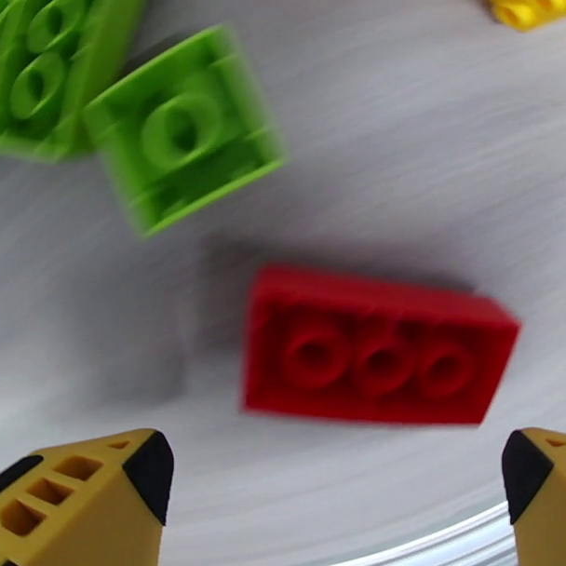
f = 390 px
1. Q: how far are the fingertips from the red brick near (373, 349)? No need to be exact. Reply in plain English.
Close to 3 cm.
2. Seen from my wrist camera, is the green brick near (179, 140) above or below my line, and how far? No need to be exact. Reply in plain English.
8 cm up relative to the gripper axis.
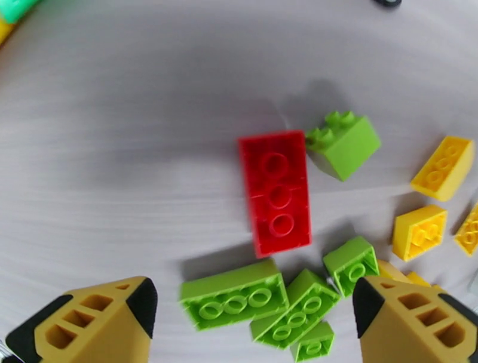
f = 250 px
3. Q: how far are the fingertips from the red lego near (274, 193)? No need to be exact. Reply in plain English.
Close to 5 cm.
